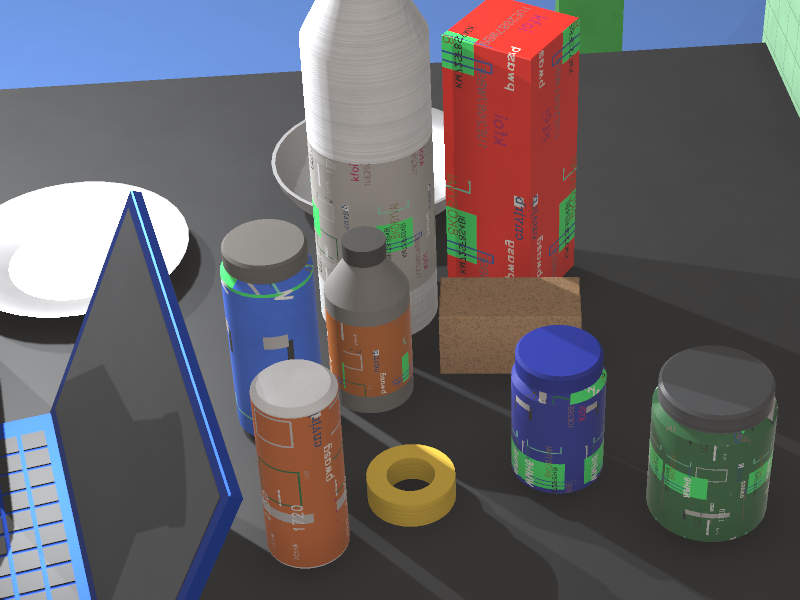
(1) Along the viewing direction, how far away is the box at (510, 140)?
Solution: The camera sees the box at (510, 140) at a depth of 4.1 ft.
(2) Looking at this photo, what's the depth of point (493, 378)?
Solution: Point (493, 378) lies at roughly 4.1 ft from the camera.
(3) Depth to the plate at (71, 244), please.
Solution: Relative to the camera, the plate at (71, 244) sits at a depth of 4.6 ft.
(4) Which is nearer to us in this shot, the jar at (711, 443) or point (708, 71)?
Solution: Between point (708, 71) and the jar at (711, 443), the nearer to the camera turns out to be the jar at (711, 443).
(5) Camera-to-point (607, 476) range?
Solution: Measured from the camera, point (607, 476) is 3.9 ft away.
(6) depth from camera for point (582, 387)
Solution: From the lens, point (582, 387) is about 3.6 ft away.
